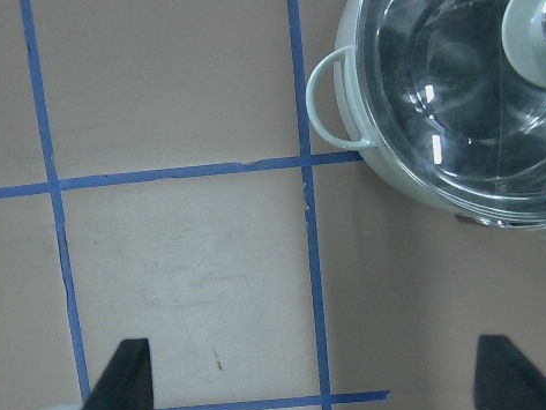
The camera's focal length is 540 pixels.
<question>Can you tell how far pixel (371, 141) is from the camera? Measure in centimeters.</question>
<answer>Roughly 36.7 cm from the viewpoint.</answer>
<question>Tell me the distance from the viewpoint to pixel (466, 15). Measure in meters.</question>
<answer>It's 0.430 m away.</answer>
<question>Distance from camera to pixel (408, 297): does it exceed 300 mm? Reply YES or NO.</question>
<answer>YES</answer>
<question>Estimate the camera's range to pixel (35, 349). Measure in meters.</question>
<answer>The camera is 0.524 m from pixel (35, 349).</answer>
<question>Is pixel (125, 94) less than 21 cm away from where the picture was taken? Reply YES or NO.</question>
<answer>NO</answer>
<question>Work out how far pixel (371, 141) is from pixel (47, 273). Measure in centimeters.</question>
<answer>That's roughly 33.6 cm.</answer>
